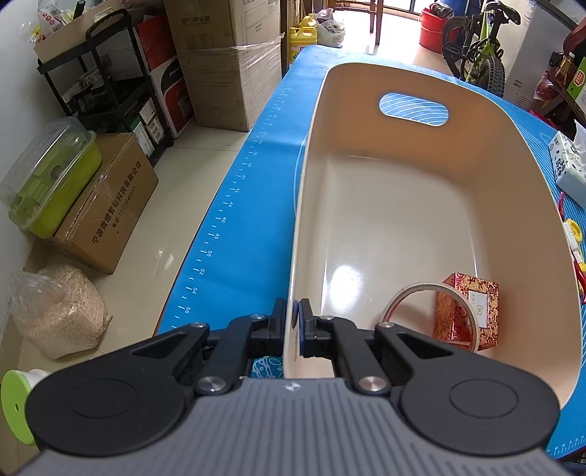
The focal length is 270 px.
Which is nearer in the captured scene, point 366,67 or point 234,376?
point 234,376

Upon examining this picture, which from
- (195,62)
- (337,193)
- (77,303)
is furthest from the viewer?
(195,62)

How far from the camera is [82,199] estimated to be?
1.854 feet

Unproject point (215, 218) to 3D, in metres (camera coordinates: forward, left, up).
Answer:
(0.270, 0.080, 0.022)

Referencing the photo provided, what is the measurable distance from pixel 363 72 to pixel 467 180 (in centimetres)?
17.6

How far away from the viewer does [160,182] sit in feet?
2.857

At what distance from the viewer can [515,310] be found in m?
0.179

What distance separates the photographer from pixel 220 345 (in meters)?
0.076

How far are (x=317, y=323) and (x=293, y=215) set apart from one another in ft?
0.574

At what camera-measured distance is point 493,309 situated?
181 millimetres

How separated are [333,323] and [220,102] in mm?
994

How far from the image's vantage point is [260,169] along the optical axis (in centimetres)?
30.1

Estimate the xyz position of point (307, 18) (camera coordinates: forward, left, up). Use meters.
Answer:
(1.158, -0.071, 1.237)

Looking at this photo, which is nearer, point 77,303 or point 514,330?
point 514,330

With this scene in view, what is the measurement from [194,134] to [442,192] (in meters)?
0.978

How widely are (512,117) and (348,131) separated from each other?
429 millimetres

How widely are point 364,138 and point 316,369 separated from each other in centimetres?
24.3

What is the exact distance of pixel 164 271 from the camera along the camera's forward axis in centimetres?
71.1

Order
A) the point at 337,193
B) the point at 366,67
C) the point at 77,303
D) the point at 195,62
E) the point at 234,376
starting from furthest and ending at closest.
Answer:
the point at 195,62 > the point at 77,303 > the point at 337,193 > the point at 366,67 > the point at 234,376

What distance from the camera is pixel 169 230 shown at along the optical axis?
2.539 feet

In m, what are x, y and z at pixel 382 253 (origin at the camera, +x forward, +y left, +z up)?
(0.249, -0.083, -0.013)

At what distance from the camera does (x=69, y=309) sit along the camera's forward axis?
1.653ft

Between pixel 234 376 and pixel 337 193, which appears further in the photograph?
pixel 337 193
